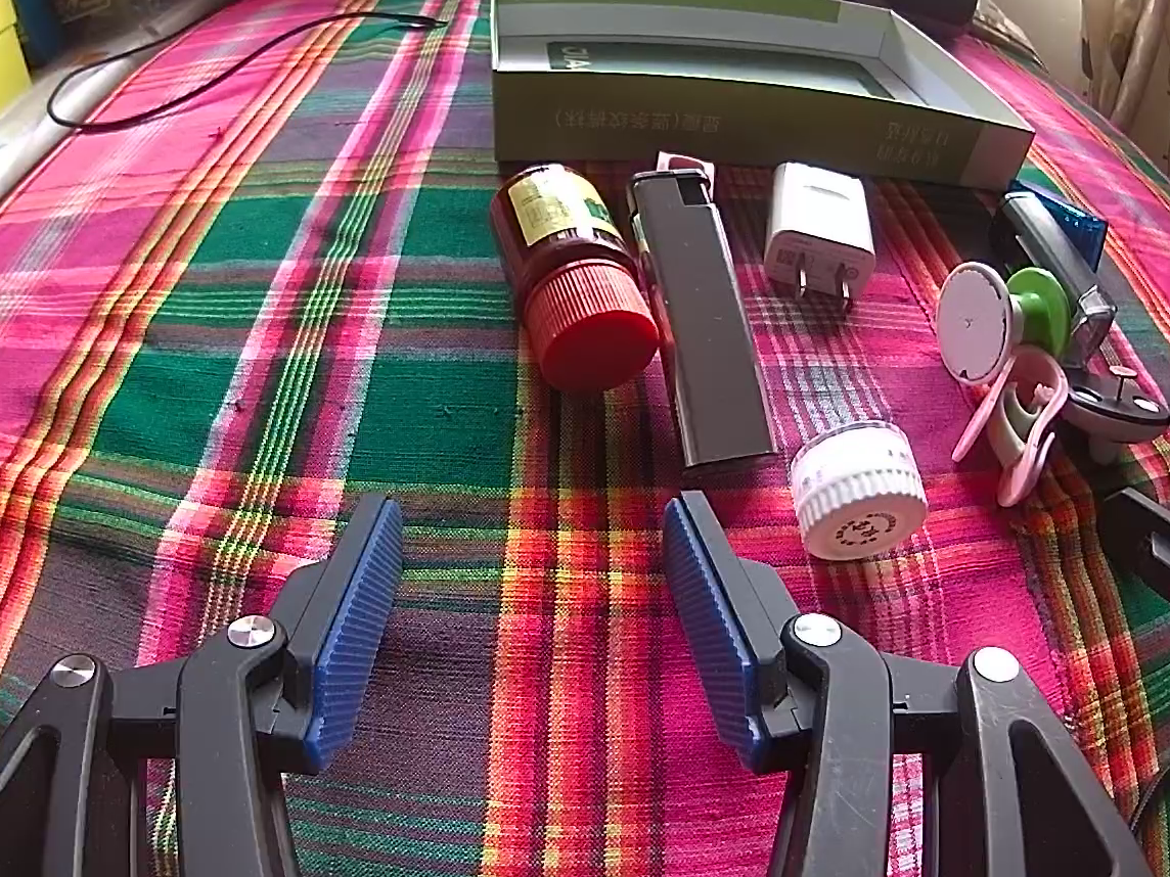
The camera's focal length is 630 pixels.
What is the Euclidean distance between the cap at (591, 328) and the plaid cloth at (238, 314), in cm? No need to be exact. Just the number.
Answer: 11
ok so the box at (881, 111) and the plaid cloth at (238, 314), which one is further away from the camera in this shot
Answer: box
